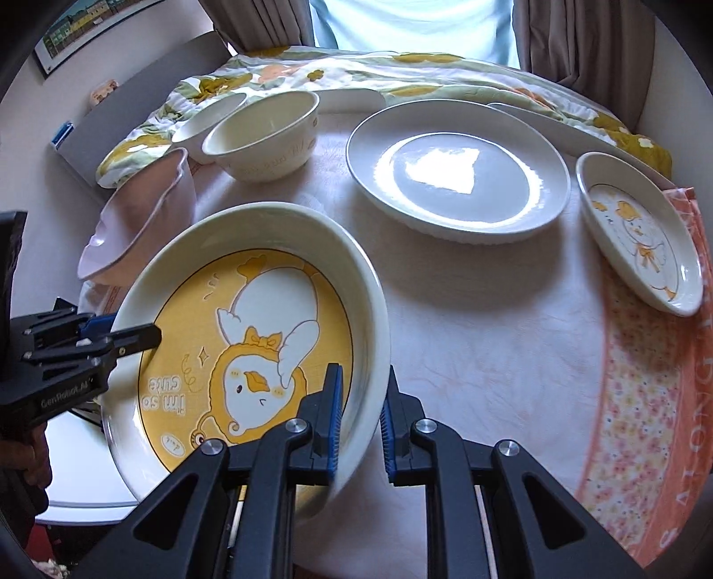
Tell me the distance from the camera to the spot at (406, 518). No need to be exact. 5 inches
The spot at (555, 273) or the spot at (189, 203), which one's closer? The spot at (555, 273)
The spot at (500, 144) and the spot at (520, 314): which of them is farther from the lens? The spot at (500, 144)
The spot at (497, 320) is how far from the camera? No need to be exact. 6 inches
